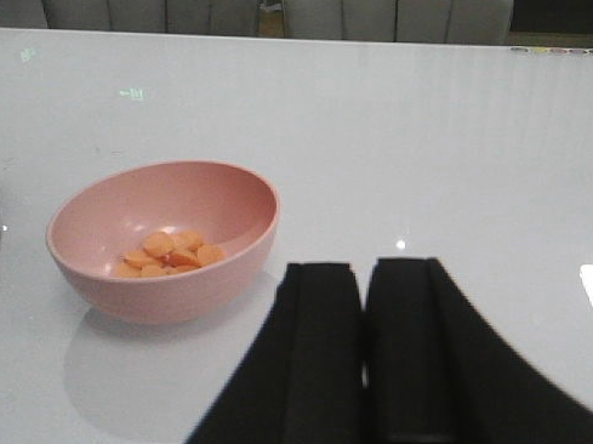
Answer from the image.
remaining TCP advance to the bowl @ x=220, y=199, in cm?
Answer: 28.3 centimetres
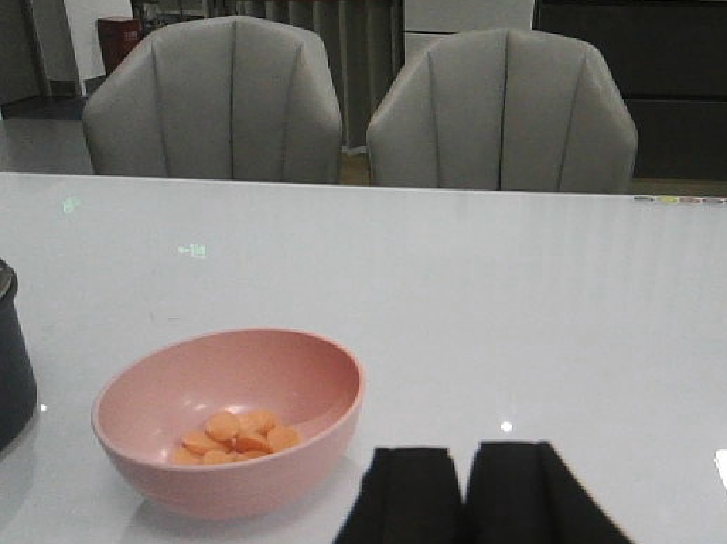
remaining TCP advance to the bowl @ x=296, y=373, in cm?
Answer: 28.2 centimetres
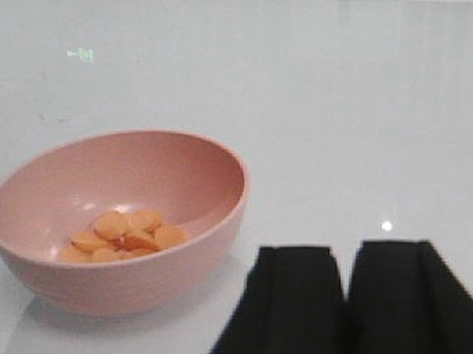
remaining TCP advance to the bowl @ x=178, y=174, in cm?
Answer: 28.5 centimetres
